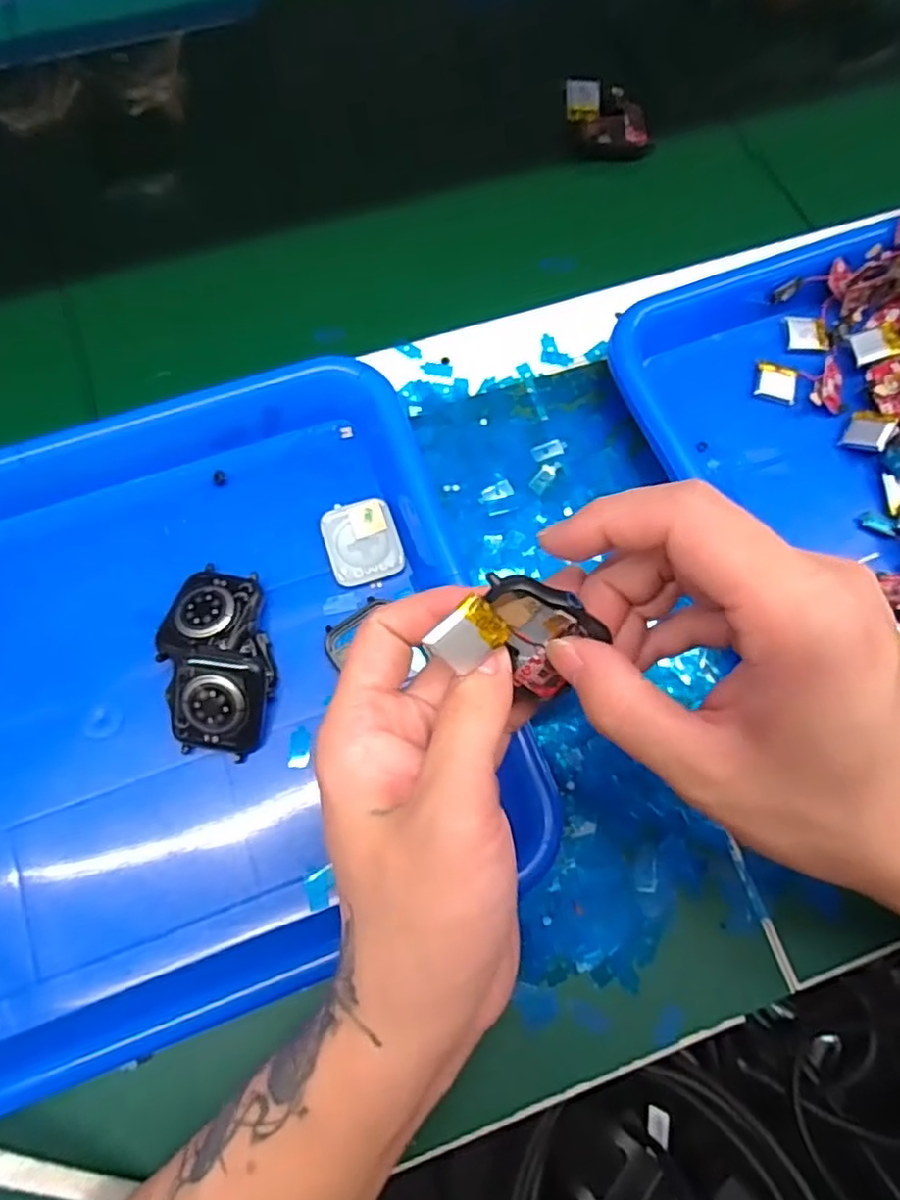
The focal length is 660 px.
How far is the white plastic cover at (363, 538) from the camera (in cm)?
30.9
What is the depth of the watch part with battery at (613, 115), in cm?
39.5
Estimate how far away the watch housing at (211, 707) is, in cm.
27.1
